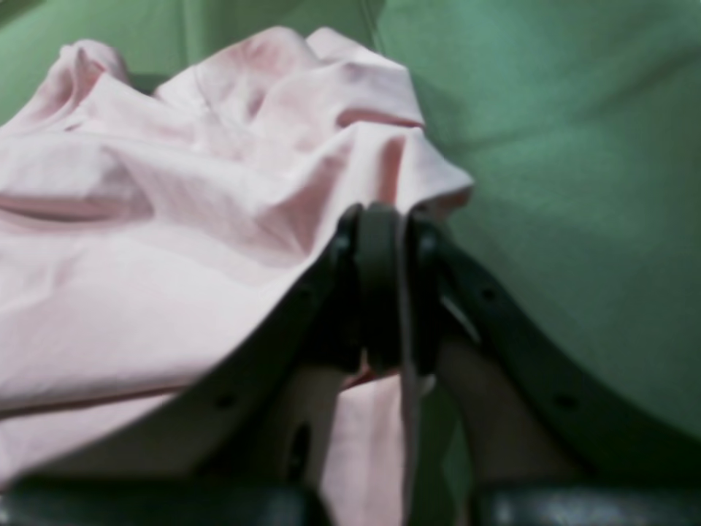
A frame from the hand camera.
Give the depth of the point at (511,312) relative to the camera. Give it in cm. 7.4cm.
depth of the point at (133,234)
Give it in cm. 23.6cm.
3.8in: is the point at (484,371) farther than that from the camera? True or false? False.
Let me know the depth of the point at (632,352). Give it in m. 0.149m.
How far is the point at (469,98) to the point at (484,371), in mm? 199mm.
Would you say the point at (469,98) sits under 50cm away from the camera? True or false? True.
